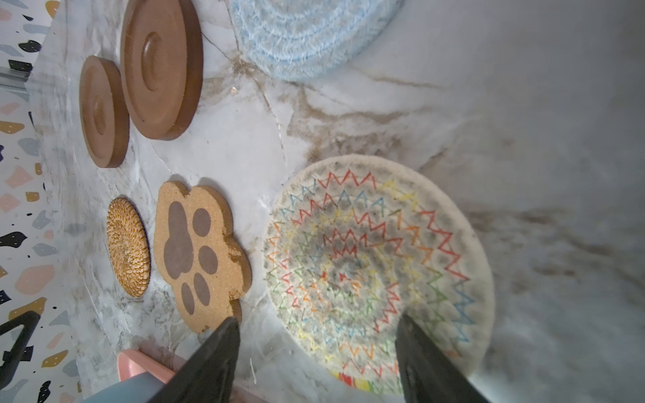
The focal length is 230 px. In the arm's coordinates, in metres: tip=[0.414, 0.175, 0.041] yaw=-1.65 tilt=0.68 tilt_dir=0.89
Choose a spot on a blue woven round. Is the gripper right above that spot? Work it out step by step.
Blue woven round: pixel (299, 38)
Spot straight below the gripper: (339, 307)
Gap right in the picture ≈ -0.023 m
Gap up in the picture ≈ 0.120 m
Picture right, in the arm's axes = (cos(yaw), sin(yaw)) = (cos(-1.65), sin(-1.65)) = (-0.079, -0.997)
Picture up, in the arm's axes = (-sin(yaw), cos(yaw)) = (0.997, -0.079)
Move = gap right · picture right + gap up · picture up = -0.023 · (-0.079, -0.997) + 0.120 · (0.997, -0.079) = (0.121, 0.013) m
New position = tip + move = (0.414, 0.175) + (0.121, 0.013) = (0.535, 0.188) m
Distance to move = √(0.121² + 0.013²) = 0.122 m
Lined up (within 0.02 m)? 0.122 ≥ 0.02, so no
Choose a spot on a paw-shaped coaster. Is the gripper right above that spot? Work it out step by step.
Paw-shaped coaster: pixel (200, 258)
Spot straight below the gripper: (339, 307)
Gap right in the picture ≈ -0.117 m
Gap up in the picture ≈ 0.001 m
Picture right, in the arm's axes = (cos(yaw), sin(yaw)) = (cos(-1.65), sin(-1.65)) = (-0.079, -0.997)
Picture up, in the arm's axes = (-sin(yaw), cos(yaw)) = (0.997, -0.079)
Move = gap right · picture right + gap up · picture up = -0.117 · (-0.079, -0.997) + 0.001 · (0.997, -0.079) = (0.010, 0.117) m
New position = tip + move = (0.414, 0.175) + (0.010, 0.117) = (0.424, 0.292) m
Distance to move = √(0.010² + 0.117²) = 0.117 m
Lined up (within 0.02 m)? 0.117 ≥ 0.02, so no
